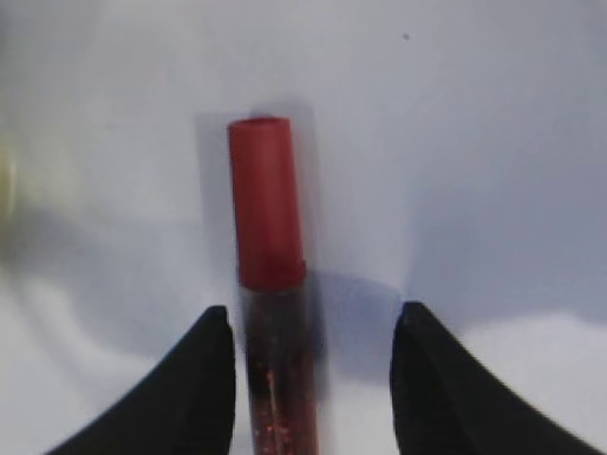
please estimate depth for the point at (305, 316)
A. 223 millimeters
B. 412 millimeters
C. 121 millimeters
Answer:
C
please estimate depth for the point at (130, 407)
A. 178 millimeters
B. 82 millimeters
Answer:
B
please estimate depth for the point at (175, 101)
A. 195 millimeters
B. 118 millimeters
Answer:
B
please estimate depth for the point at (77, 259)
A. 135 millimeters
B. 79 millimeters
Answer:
A
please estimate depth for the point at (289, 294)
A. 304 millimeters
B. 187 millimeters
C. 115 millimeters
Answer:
C
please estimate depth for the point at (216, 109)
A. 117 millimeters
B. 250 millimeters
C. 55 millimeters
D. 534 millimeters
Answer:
A
